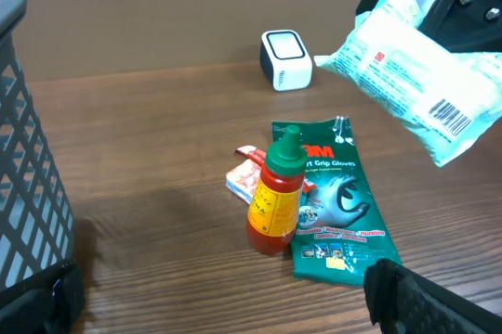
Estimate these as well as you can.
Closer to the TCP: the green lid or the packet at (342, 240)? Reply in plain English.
Of the packet at (342, 240) and the green lid, the fingertips are closer to the green lid.
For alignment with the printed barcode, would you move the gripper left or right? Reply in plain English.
To center on the printed barcode, the arm must translate right.
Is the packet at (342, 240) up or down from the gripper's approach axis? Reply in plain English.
For pointing at the packet at (342, 240), the required vertical shift in gripper coordinates is down.
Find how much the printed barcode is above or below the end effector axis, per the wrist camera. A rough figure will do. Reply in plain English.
Measured in the wrist cam image, the printed barcode's vertical distance from the end effector's aim line is 16 mm up.
